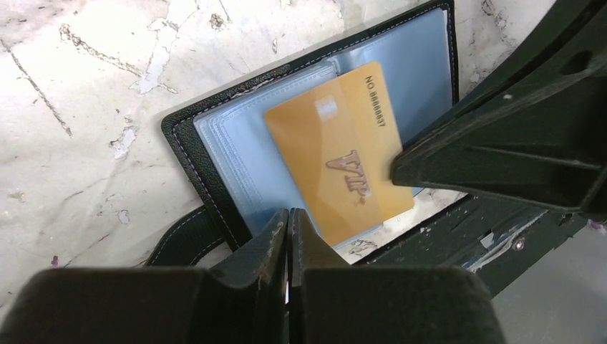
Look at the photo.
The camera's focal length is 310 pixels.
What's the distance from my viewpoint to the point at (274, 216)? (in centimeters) Approximately 12.9 centimeters
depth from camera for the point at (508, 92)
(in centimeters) Approximately 12.2 centimeters
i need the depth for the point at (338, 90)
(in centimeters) Approximately 13.9 centimeters
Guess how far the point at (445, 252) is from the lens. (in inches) Approximately 9.4 inches
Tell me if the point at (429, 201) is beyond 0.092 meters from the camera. Yep
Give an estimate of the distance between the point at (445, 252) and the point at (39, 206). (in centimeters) Approximately 24.6 centimeters
